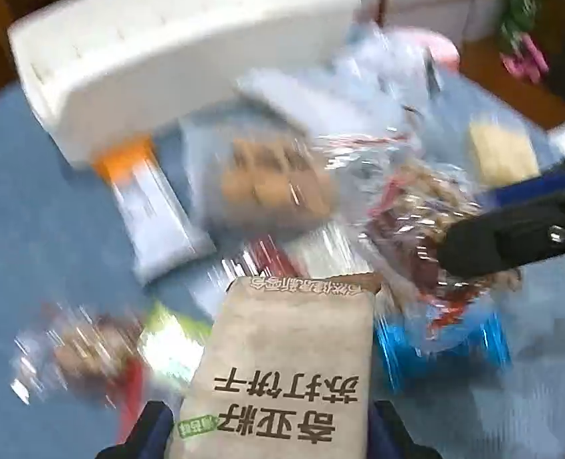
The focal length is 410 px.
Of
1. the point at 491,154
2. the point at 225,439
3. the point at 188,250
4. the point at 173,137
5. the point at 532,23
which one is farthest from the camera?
the point at 532,23

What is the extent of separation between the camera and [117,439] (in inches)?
7.70

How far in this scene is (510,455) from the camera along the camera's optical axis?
0.620 ft

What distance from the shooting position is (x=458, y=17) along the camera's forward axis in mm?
1715

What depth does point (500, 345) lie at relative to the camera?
0.222m

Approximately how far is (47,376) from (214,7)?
517 millimetres

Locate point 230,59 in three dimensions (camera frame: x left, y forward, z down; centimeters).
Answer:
(4.4, 34.4, -15.3)

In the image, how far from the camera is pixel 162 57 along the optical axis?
302 mm

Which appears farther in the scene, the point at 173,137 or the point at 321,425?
the point at 173,137

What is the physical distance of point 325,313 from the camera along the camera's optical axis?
0.480ft

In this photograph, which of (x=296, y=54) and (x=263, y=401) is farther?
(x=296, y=54)

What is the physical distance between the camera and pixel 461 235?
0.408 feet

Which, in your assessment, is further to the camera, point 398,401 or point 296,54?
point 296,54

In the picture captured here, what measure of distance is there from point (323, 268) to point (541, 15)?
234.0 centimetres

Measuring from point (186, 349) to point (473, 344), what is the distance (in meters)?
0.173

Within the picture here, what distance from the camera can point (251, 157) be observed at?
0.906 feet

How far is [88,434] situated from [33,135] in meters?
0.320

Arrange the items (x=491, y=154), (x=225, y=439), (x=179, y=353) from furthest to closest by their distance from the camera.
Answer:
(x=491, y=154) → (x=179, y=353) → (x=225, y=439)

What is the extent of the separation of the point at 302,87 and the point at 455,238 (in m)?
0.221

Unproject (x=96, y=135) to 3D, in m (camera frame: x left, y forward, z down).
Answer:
(0.153, 0.315, -0.084)

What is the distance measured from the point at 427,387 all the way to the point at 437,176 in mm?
133

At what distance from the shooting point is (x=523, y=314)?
0.248 m

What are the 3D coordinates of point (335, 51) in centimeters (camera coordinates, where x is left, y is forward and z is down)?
(-5.7, 40.8, -19.2)
